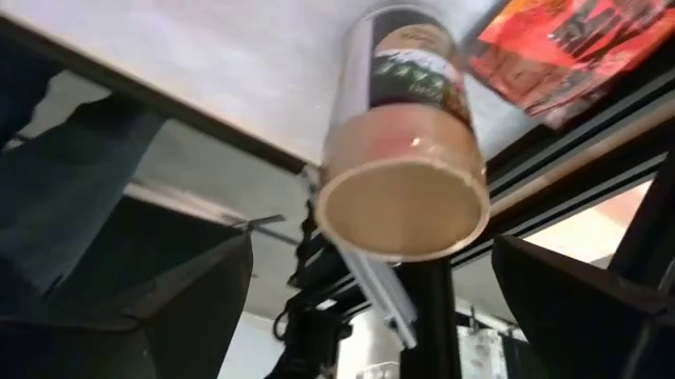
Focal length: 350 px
Suppose the picture is spun 180°: on which side of the jar at (405, 142) does the packet at (564, 44) land, right or left?
Left
If the packet at (564, 44) were pushed straight away from the jar at (405, 142), which way would it move from the camera's view, right or left?
Right
With only the camera's flash as light, would the packet at (564, 44) receive more flash light than the jar at (405, 142)?
No
